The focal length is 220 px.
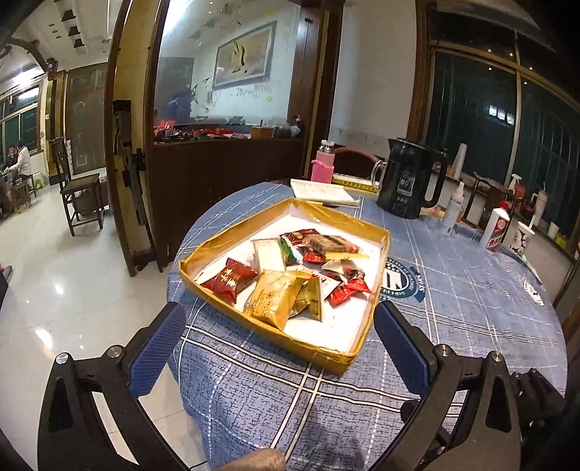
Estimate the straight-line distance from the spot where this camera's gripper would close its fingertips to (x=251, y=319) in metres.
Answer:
0.084

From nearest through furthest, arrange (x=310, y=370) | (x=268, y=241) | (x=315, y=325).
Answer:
(x=310, y=370), (x=315, y=325), (x=268, y=241)

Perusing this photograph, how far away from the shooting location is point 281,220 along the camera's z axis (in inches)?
18.81

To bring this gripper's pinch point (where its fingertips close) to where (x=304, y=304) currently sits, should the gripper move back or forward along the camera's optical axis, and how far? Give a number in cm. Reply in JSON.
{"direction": "forward", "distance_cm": 11.2}

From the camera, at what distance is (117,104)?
80.3 centimetres

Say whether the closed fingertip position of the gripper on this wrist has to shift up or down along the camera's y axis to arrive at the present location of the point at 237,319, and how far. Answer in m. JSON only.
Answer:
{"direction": "down", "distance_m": 0.049}

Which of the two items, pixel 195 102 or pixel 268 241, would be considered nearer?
pixel 268 241

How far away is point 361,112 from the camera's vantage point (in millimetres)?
1725

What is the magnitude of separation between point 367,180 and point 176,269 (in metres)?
0.863

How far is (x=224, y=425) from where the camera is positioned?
0.471 feet

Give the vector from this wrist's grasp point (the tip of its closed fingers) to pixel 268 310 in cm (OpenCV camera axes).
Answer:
(-1.1, 3.7, 8.1)

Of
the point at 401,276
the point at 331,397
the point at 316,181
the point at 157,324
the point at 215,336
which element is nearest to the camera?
the point at 157,324

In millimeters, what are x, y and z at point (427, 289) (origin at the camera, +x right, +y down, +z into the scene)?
(263, 92, 326)

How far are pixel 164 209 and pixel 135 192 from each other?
22.2 centimetres

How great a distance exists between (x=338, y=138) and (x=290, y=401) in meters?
2.220

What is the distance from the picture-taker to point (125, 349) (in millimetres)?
62

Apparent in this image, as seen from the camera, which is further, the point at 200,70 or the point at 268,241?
the point at 200,70

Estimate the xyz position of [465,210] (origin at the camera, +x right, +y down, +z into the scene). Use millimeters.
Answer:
(1373, -202, 1208)

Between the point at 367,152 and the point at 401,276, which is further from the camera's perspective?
the point at 367,152

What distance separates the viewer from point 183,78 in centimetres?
102.3

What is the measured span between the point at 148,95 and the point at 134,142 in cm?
29.0

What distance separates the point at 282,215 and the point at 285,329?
0.950 ft

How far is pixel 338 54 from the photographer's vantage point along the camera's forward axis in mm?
1477

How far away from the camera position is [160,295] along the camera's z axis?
121.9cm

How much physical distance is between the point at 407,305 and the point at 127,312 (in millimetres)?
1372

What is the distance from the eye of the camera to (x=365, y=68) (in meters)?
1.499

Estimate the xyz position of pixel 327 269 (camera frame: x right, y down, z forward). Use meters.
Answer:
(0.071, 0.047, 0.325)
